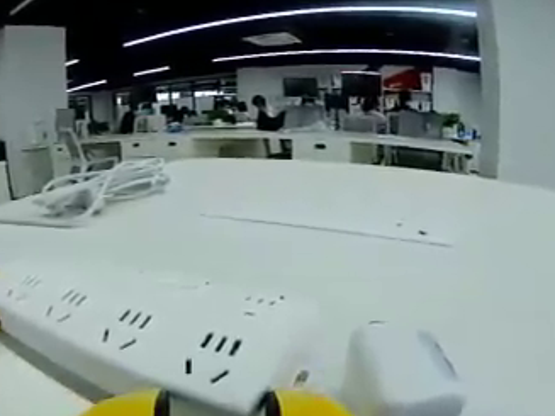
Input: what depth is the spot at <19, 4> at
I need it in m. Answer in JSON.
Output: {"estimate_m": 3.0}
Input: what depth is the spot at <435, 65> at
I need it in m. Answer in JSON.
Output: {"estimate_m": 4.9}
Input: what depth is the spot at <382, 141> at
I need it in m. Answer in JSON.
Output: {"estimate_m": 2.3}
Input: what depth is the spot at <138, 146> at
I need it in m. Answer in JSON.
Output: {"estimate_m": 2.9}
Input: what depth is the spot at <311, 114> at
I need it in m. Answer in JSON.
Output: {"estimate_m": 3.3}
